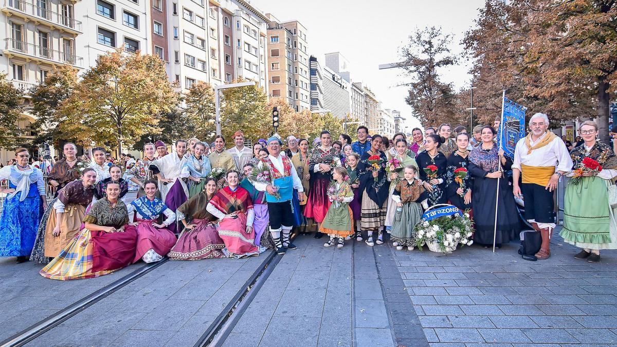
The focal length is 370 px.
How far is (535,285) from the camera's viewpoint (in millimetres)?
4461

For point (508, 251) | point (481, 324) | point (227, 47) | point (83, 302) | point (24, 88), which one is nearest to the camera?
point (481, 324)

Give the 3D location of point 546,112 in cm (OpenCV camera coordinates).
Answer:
(1093, -278, 1680)

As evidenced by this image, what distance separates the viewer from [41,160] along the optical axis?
21.7 meters

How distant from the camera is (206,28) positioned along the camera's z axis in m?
41.3

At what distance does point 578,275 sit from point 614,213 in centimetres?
133

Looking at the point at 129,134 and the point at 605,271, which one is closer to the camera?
the point at 605,271

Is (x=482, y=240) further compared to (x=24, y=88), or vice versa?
(x=24, y=88)

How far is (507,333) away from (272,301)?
7.88 feet

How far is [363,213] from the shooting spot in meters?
6.73

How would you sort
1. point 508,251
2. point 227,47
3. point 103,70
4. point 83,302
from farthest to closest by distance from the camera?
point 227,47 → point 103,70 → point 508,251 → point 83,302

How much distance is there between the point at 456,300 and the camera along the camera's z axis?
13.4 feet

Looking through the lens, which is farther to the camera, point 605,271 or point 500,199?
point 500,199

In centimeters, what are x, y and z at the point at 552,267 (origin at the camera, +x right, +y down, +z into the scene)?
(341, 132, 512)

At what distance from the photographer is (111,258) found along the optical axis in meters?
5.49

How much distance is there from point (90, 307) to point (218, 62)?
141ft

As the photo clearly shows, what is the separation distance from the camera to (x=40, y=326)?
378cm

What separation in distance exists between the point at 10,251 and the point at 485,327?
703cm

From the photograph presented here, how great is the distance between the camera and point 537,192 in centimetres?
555

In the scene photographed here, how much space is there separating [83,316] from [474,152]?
20.0 ft

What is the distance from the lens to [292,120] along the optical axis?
1561 inches

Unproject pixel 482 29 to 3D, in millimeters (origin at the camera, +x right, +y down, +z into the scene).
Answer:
(8871, -7338, 18672)

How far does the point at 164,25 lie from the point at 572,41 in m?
35.6
